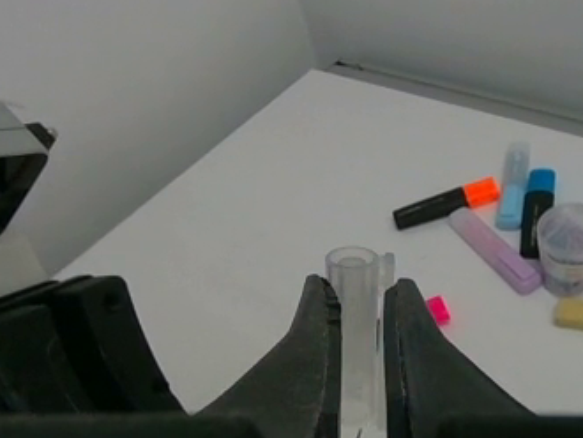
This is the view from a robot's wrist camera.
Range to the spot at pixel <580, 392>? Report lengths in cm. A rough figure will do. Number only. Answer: 49
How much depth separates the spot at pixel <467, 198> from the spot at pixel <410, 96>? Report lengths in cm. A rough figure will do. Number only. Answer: 18
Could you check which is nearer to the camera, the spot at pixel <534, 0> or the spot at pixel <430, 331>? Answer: spot at pixel <430, 331>
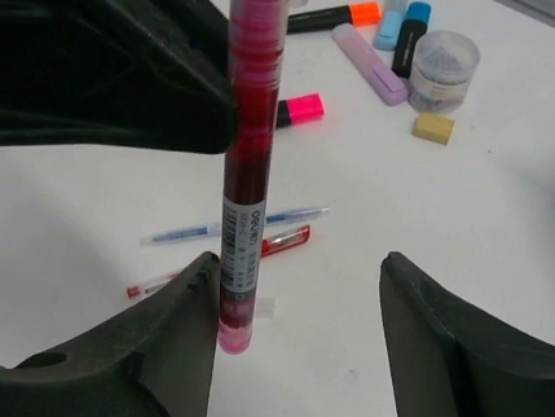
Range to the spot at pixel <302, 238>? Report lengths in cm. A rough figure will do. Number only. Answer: 41
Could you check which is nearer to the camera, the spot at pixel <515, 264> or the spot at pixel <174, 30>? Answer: spot at pixel <174, 30>
